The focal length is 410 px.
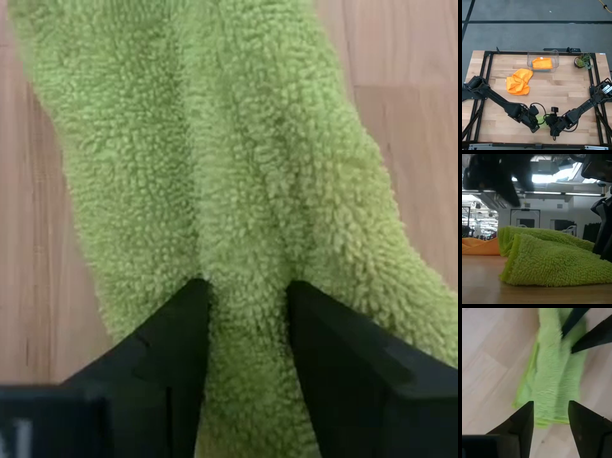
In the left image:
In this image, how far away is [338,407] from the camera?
0.077m

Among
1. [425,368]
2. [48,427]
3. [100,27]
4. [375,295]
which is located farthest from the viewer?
[100,27]

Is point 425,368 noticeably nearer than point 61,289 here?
Yes

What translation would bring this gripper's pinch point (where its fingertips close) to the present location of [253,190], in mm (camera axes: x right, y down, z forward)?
(-1, -29, 1)

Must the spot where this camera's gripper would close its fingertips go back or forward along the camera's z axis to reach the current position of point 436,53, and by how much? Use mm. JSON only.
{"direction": "forward", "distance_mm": 36}

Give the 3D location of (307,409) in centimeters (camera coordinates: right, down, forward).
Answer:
(1.9, 4.4, 10.1)

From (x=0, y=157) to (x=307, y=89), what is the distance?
0.091 meters

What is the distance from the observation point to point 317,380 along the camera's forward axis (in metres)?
0.087

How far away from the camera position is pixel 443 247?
12.8 centimetres

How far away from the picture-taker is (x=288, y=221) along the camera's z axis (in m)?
0.108

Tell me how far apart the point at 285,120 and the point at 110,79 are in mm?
53

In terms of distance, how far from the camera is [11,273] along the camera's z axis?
0.373ft

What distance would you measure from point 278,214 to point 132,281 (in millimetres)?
42

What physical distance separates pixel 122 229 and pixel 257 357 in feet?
0.160

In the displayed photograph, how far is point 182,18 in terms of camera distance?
0.124 m

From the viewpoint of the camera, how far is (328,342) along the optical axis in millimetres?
81

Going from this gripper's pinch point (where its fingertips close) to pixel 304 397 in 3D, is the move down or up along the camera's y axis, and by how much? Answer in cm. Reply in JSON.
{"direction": "down", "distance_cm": 2.1}

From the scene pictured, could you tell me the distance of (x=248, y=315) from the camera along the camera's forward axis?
10.3 cm

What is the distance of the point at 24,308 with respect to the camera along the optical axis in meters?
0.112

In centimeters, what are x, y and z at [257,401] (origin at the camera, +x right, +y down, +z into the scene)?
(0.7, 4.2, 10.1)

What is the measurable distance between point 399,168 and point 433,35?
5.4 centimetres

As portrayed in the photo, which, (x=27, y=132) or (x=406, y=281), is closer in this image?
(x=406, y=281)

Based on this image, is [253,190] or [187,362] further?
[253,190]

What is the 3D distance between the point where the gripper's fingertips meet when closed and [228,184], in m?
0.032

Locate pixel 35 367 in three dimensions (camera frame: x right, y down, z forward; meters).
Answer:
(-0.052, 0.037, 0.109)

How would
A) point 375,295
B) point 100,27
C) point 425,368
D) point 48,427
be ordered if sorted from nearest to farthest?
point 48,427, point 425,368, point 375,295, point 100,27
